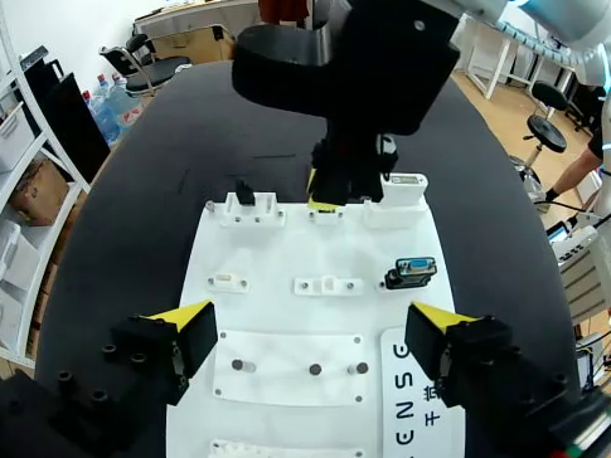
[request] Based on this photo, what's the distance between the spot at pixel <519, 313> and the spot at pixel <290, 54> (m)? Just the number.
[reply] 0.313
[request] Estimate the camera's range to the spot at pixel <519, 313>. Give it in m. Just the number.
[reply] 0.205
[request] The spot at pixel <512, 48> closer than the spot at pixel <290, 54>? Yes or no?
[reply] No
